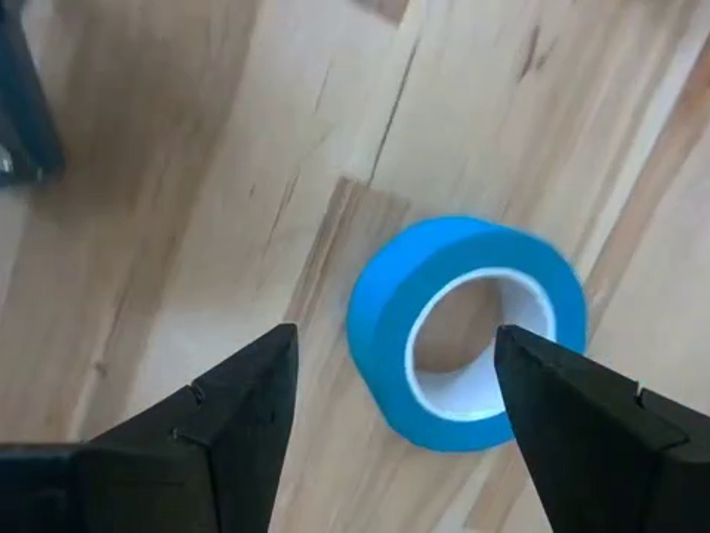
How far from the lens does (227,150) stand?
0.432 feet

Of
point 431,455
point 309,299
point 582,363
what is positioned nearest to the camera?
point 582,363

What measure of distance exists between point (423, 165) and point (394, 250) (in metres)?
0.03

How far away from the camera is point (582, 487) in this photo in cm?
7.3

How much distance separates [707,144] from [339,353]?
0.16m

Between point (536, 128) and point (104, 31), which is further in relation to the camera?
point (536, 128)

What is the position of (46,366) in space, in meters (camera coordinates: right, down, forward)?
(-0.085, 0.027, 0.130)

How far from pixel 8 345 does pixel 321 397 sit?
0.293ft

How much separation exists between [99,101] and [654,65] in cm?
17.5

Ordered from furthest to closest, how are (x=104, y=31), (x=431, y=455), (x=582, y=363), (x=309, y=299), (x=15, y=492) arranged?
(x=431, y=455), (x=309, y=299), (x=104, y=31), (x=582, y=363), (x=15, y=492)

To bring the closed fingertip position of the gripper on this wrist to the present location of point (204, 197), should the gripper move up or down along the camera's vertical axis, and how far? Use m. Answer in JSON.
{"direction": "up", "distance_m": 0.039}

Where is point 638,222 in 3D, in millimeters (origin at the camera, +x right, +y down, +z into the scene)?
(104, -16, 175)

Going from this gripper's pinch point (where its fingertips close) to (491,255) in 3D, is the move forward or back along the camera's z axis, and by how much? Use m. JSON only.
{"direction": "forward", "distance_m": 0.023}

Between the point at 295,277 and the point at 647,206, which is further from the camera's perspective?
the point at 647,206

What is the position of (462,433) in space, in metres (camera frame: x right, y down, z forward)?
(0.033, 0.051, 0.145)

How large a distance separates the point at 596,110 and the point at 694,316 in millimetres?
97

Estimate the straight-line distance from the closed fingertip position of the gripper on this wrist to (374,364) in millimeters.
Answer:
22

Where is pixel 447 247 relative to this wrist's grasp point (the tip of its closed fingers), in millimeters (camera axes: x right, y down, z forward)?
(15, -25, 18)

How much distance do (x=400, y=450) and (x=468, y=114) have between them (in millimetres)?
115

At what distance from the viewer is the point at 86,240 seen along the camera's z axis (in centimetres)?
12.6

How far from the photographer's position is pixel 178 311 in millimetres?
137

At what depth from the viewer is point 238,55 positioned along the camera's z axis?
12.8 cm

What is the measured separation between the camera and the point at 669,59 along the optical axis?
0.17 m

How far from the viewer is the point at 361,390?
0.518 feet

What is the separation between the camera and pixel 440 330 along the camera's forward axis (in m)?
0.16

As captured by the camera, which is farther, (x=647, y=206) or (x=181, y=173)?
(x=647, y=206)

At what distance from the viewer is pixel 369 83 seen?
13.9 centimetres
